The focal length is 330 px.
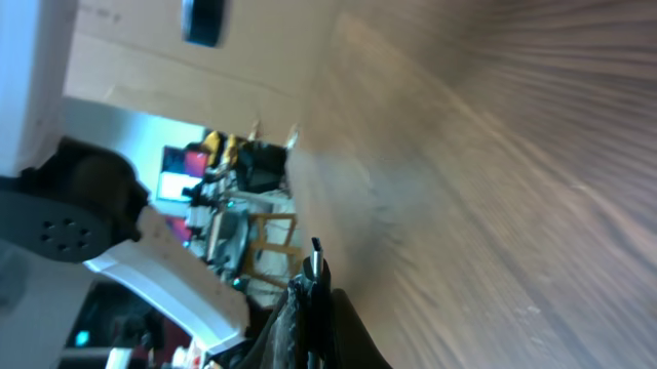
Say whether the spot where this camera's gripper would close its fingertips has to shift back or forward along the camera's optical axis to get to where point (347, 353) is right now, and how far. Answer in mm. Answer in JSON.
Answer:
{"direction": "back", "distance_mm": 35}

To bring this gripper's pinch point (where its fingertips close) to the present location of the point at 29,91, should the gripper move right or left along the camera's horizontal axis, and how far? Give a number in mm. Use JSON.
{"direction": "left", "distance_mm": 193}

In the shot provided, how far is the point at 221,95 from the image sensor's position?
80.8 cm

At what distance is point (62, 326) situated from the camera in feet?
12.160

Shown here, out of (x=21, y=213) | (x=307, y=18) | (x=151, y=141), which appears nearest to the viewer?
(x=21, y=213)

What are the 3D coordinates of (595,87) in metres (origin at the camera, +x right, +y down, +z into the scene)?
(0.176, -0.062, 0.215)

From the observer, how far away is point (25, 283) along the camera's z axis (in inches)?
145.64

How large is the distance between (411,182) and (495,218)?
0.126 meters

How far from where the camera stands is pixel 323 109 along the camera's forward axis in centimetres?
72.5

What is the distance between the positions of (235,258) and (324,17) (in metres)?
1.839

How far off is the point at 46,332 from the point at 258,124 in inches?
171.47

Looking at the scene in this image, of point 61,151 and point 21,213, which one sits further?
point 61,151

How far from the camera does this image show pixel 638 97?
0.193 metres

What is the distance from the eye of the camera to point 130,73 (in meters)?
0.747

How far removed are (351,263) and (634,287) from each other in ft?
1.097

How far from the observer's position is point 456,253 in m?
0.298

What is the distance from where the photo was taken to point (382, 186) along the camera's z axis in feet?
1.445

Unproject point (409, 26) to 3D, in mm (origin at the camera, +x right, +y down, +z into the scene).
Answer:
(114, -215, 453)

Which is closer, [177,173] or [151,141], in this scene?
[177,173]

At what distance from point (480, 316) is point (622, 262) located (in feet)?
0.355

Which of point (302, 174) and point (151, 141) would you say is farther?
point (151, 141)

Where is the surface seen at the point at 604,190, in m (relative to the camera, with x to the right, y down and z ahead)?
(0.169, 0.004, 0.200)

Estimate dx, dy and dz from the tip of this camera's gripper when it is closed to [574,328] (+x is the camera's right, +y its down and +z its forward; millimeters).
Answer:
(152, 54, 106)

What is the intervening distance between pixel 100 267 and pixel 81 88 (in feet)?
2.090

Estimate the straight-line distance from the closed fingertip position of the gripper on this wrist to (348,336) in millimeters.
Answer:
30

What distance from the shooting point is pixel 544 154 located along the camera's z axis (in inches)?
9.40

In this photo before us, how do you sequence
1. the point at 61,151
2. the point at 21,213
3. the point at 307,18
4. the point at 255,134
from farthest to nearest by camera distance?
the point at 255,134
the point at 307,18
the point at 61,151
the point at 21,213
